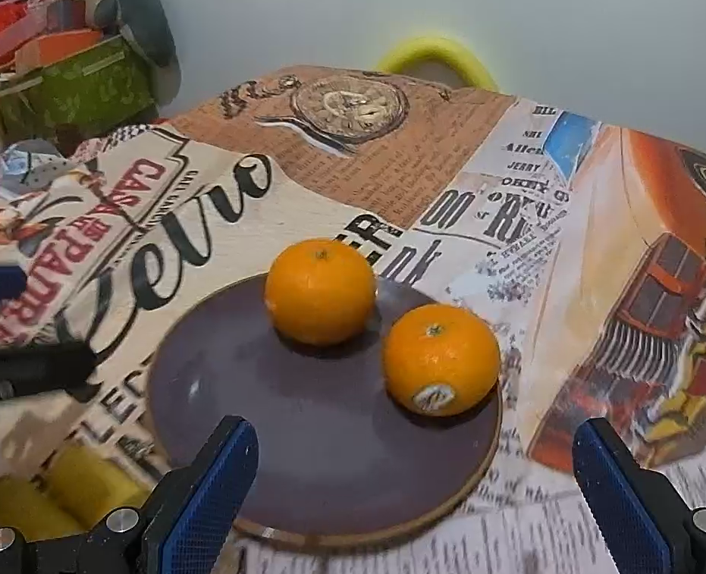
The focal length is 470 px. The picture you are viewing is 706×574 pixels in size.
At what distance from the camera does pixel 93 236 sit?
364mm

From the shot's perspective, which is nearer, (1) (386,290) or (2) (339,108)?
(1) (386,290)

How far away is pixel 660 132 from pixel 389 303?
1165mm

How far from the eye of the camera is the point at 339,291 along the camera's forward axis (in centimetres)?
25.9

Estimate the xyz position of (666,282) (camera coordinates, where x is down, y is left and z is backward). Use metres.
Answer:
(-0.006, -0.239, -0.303)

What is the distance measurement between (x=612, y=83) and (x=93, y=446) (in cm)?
128.9

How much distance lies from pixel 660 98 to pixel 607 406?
1141 millimetres

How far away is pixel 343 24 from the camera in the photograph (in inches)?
46.29

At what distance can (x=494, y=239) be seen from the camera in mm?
351

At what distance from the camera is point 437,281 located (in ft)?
1.075

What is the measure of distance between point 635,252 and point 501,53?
97.7 cm

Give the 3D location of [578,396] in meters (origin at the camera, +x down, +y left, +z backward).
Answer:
(0.063, -0.129, -0.242)

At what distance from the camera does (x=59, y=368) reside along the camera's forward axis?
0.129 meters

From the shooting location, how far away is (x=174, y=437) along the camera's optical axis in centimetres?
21.1

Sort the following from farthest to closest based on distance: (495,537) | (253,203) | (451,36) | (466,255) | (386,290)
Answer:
1. (451,36)
2. (253,203)
3. (466,255)
4. (386,290)
5. (495,537)

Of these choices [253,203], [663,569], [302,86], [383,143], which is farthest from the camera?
[302,86]

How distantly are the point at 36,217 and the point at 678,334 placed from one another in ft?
1.790

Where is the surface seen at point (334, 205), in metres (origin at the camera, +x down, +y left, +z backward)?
(-0.070, 0.017, -0.402)

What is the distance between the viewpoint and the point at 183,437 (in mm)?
215

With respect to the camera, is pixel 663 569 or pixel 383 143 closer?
pixel 663 569

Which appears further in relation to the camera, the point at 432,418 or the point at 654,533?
the point at 432,418

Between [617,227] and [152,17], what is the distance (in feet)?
4.893

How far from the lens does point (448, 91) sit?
540mm
